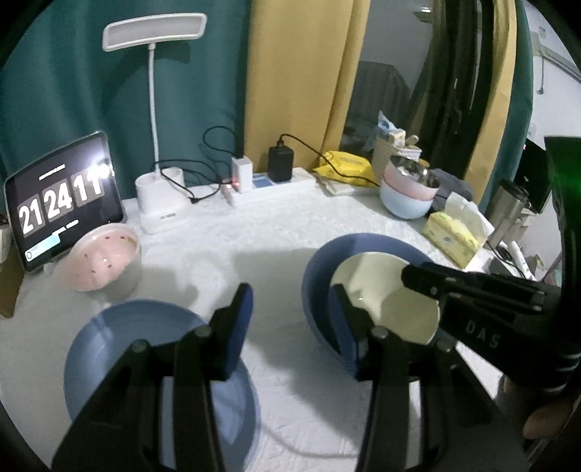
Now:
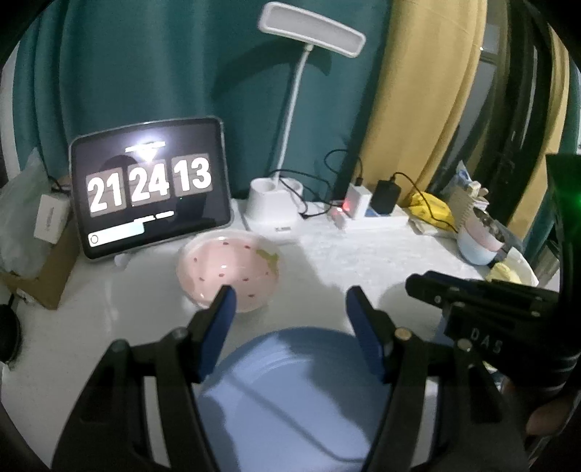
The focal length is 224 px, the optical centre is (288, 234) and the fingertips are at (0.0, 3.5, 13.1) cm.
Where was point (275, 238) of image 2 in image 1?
[160, 226]
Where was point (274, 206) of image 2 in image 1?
[156, 197]
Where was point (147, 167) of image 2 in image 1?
[55, 188]
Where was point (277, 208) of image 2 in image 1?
[160, 198]
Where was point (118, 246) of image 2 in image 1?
[45, 257]
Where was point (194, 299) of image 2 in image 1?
[78, 290]
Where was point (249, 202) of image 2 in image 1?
[139, 198]
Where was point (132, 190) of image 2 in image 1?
[47, 209]
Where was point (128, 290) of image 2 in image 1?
[52, 290]
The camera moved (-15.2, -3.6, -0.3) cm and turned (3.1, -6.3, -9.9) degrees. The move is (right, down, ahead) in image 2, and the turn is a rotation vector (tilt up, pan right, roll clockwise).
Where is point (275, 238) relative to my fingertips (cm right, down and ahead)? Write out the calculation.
Same point in image 1: (160, 226)
Lens distortion: too large to triangulate
Estimated depth: about 35.4 cm
Right of the camera = (x - centre x) * depth / focal length = (275 - 288) * 35.4 / 224 = -2.1 cm
Down from the camera = (y - centre y) * depth / focal length = (238 - 234) * 35.4 / 224 = 0.6 cm
Offset = (right, down, depth) - fingertips = (-2.1, 0.6, 35.4) - (0.0, 3.5, 13.1) = (-2.1, -2.9, 22.3) cm
Between the fingers? no
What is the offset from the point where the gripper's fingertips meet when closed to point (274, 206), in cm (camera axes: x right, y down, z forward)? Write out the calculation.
Same point in image 1: (156, 197)
Lens distortion: too large to triangulate
Estimated depth: about 36.0 cm
Right of the camera = (x - centre x) * depth / focal length = (274 - 288) * 36.0 / 224 = -2.2 cm
Down from the camera = (y - centre y) * depth / focal length = (206 - 234) * 36.0 / 224 = -4.5 cm
Offset = (right, down, depth) - fingertips = (-2.2, -4.5, 36.0) - (0.0, 3.5, 13.1) = (-2.2, -8.0, 22.9) cm
Between the fingers? no
